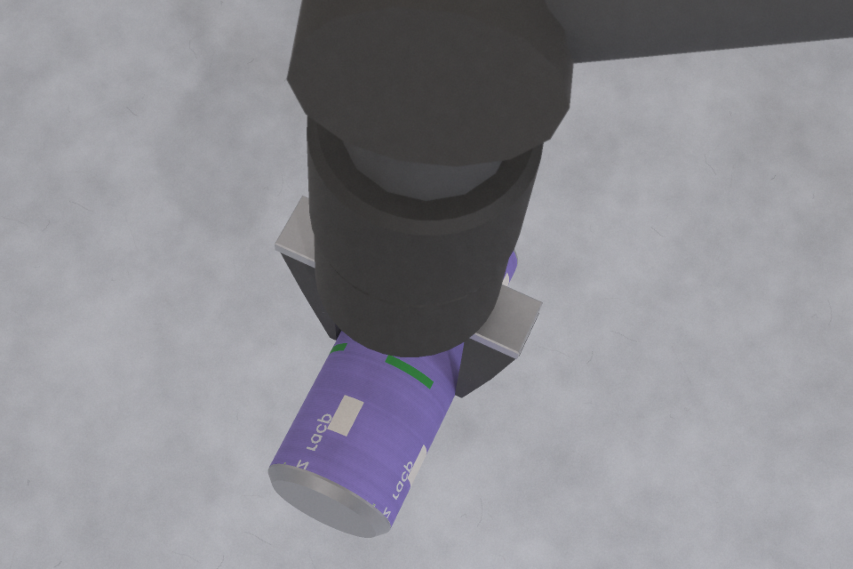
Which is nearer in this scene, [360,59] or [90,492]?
[360,59]

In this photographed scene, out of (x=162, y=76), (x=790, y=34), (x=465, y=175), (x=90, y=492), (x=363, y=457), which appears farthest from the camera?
(x=162, y=76)

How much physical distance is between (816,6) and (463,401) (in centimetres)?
61.6

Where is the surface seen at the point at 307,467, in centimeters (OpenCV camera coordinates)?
(-4.4, 6.8, 51.9)

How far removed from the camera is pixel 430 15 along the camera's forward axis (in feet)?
0.929

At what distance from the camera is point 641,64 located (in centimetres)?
99.0

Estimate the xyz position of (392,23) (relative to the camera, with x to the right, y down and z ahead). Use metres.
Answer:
(-0.007, -0.054, 0.287)

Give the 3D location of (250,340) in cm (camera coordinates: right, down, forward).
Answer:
(-11.5, 3.7, 90.2)

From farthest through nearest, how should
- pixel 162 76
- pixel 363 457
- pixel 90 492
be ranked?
pixel 162 76, pixel 90 492, pixel 363 457

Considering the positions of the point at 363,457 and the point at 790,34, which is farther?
the point at 363,457

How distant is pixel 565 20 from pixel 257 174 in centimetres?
67.3

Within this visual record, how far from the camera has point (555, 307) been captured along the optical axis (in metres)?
0.910

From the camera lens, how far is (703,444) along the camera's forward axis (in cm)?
86.9

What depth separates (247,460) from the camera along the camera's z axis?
86.8 cm

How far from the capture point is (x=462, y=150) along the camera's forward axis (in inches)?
13.01

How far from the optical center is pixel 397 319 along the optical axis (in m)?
0.437

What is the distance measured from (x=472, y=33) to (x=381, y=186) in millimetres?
97

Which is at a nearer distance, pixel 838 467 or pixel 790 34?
pixel 790 34

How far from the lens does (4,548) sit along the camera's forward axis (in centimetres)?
84.5

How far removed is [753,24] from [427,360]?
0.895ft

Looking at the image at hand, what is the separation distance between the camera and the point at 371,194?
0.378 m

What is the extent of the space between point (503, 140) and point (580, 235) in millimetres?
614

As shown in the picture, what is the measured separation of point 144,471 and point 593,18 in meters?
0.632
